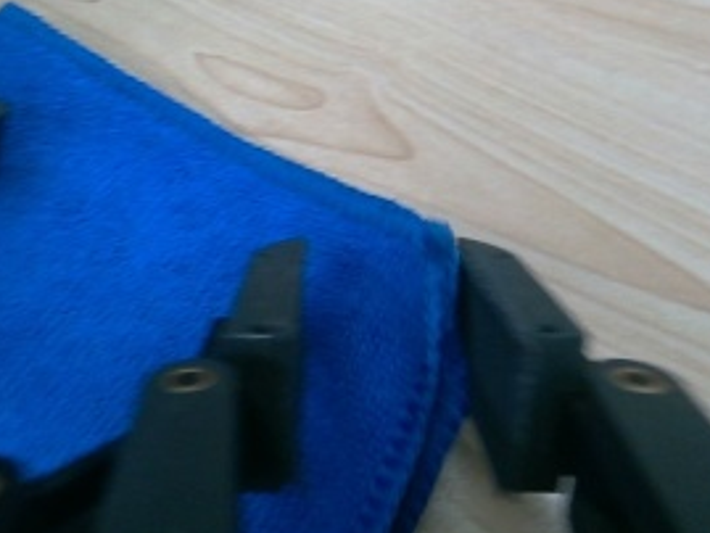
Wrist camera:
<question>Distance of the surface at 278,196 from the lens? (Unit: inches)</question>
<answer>Around 4.1 inches.</answer>
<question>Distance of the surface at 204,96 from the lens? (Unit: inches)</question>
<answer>Around 5.4 inches.</answer>
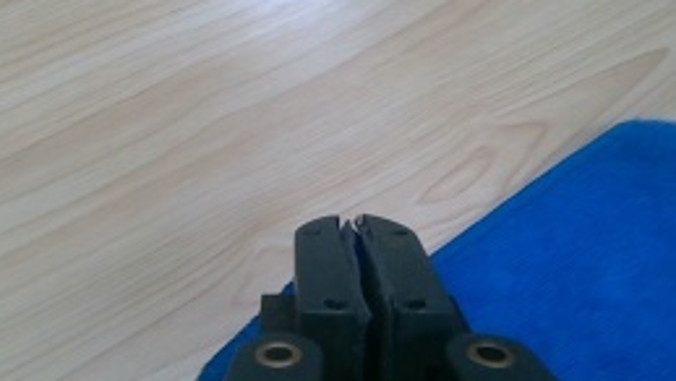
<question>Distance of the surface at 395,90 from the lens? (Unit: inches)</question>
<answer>Around 8.6 inches.</answer>
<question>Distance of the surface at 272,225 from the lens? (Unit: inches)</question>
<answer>Around 7.1 inches.</answer>
